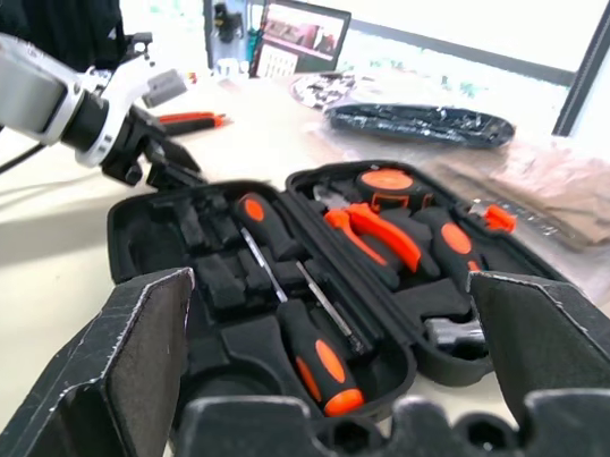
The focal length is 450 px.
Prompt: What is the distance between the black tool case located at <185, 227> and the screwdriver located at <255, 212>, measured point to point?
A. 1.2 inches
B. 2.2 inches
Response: B.

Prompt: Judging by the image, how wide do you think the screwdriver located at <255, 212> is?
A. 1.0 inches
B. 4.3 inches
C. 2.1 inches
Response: A.

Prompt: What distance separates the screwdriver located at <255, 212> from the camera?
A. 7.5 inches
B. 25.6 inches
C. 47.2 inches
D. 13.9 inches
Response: D.

